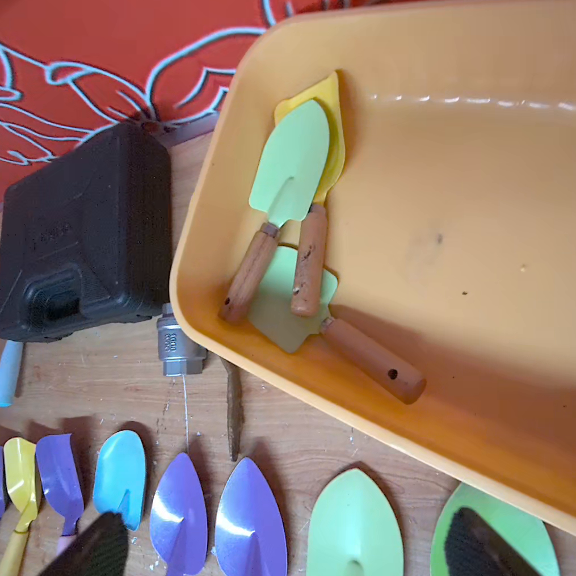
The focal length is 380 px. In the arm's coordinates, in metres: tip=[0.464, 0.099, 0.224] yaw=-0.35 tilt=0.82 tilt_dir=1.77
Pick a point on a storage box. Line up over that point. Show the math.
Storage box: at (550, 247)
Where the gripper would land: (408, 460)
Error right in the image ≈ 0.084 m
Error up in the image ≈ 0.122 m
Image right, in the arm's axes = (cos(yaw), sin(yaw)) = (cos(-0.35), sin(-0.35)) = (0.939, -0.343)
Image up, in the arm's axes = (-sin(yaw), cos(yaw)) = (0.343, 0.939)
Move = error right · image right + error up · image up = 0.084 · (0.939, -0.343) + 0.122 · (0.343, 0.939) = (0.121, 0.086) m
Goal = tip + move = (0.464, 0.099) + (0.121, 0.086) = (0.585, 0.185) m
Distance to move = √(0.121² + 0.086²) = 0.148 m
Already lined up (within 0.02 m)? 0.148 ≥ 0.02, so no
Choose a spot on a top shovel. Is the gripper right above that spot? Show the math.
Top shovel: at (288, 164)
Where the gripper would land: (408, 460)
Error right in the image ≈ -0.101 m
Error up in the image ≈ 0.221 m
Image right, in the arm's axes = (cos(yaw), sin(yaw)) = (cos(-0.35), sin(-0.35)) = (0.939, -0.343)
Image up, in the arm's axes = (-sin(yaw), cos(yaw)) = (0.343, 0.939)
Move = error right · image right + error up · image up = -0.101 · (0.939, -0.343) + 0.221 · (0.343, 0.939) = (-0.019, 0.242) m
Goal = tip + move = (0.464, 0.099) + (-0.019, 0.242) = (0.445, 0.341) m
Distance to move = √((-0.019)² + 0.242²) = 0.243 m
Lined up (within 0.02 m)? 0.243 ≥ 0.02, so no
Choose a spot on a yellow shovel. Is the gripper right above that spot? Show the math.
Yellow shovel: at (329, 96)
Where the gripper would land: (408, 460)
Error right in the image ≈ -0.057 m
Error up in the image ≈ 0.264 m
Image right, in the arm's axes = (cos(yaw), sin(yaw)) = (cos(-0.35), sin(-0.35)) = (0.939, -0.343)
Image up, in the arm's axes = (-sin(yaw), cos(yaw)) = (0.343, 0.939)
Move = error right · image right + error up · image up = -0.057 · (0.939, -0.343) + 0.264 · (0.343, 0.939) = (0.037, 0.267) m
Goal = tip + move = (0.464, 0.099) + (0.037, 0.267) = (0.501, 0.366) m
Distance to move = √(0.037² + 0.267²) = 0.270 m
Lined up (within 0.02 m)? 0.270 ≥ 0.02, so no
